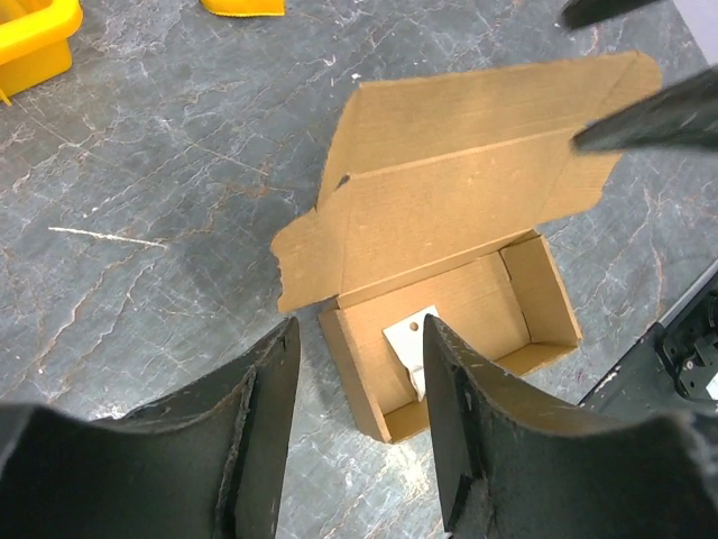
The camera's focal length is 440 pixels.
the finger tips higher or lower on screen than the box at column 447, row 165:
lower
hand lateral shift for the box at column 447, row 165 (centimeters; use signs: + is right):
5
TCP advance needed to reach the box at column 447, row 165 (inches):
5
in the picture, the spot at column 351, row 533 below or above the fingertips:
below
